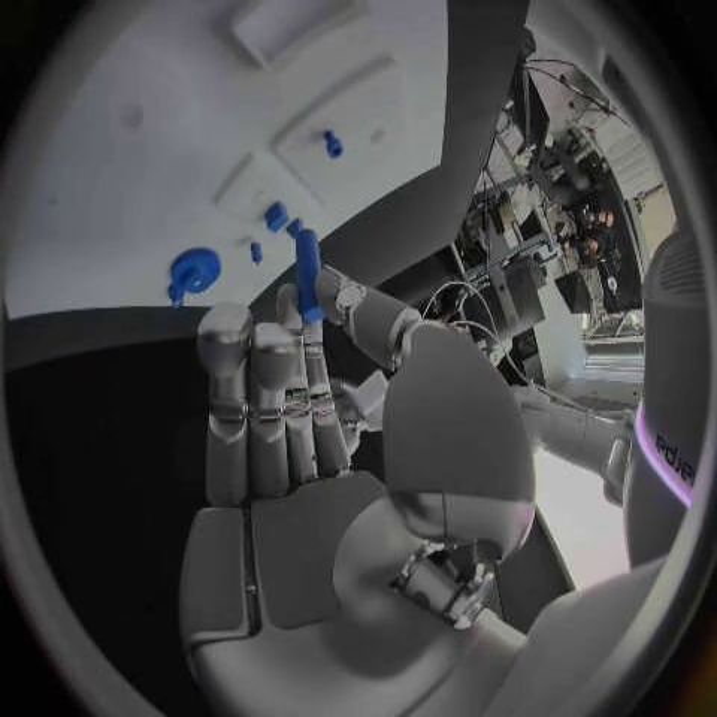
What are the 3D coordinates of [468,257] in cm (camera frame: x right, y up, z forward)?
(97.3, 67.2, 145.0)

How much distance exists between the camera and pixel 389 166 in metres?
0.19

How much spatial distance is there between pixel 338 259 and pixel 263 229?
195mm

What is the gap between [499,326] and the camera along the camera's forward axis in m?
1.03

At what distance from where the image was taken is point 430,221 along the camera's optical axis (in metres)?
0.38

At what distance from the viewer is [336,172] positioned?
0.17 m

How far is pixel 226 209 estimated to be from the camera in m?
0.15

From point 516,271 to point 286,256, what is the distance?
1.39 meters

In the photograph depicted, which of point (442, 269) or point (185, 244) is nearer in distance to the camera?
point (185, 244)

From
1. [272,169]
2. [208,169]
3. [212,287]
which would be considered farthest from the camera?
[212,287]

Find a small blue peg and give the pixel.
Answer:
(306, 278)

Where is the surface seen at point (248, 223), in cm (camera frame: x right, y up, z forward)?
(-11.3, 11.6, 18.1)

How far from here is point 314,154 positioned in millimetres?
141

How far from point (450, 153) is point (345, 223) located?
0.569 ft

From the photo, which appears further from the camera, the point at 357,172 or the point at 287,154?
the point at 357,172

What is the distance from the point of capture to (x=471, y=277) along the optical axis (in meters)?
1.04

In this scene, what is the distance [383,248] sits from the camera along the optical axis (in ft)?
1.38

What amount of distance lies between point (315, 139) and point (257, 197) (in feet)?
0.24
